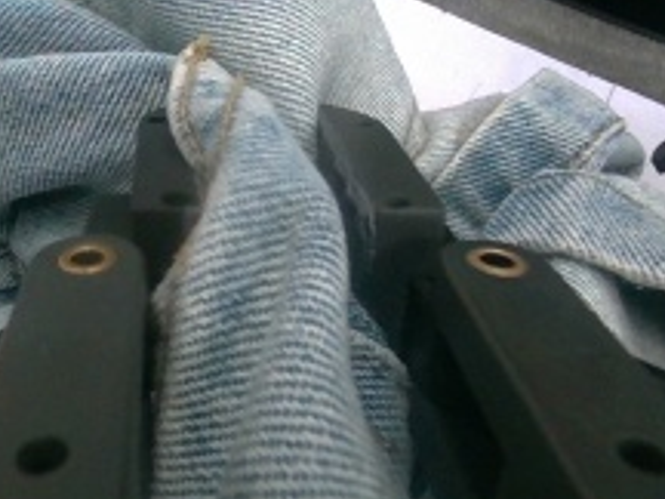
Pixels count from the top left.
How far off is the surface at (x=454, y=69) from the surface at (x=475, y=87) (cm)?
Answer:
2.2
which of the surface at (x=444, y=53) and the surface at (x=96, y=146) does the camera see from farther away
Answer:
surface at (x=444, y=53)
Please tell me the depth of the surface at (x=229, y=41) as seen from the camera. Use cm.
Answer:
12.4
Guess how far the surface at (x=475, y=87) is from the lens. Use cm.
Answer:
53.3
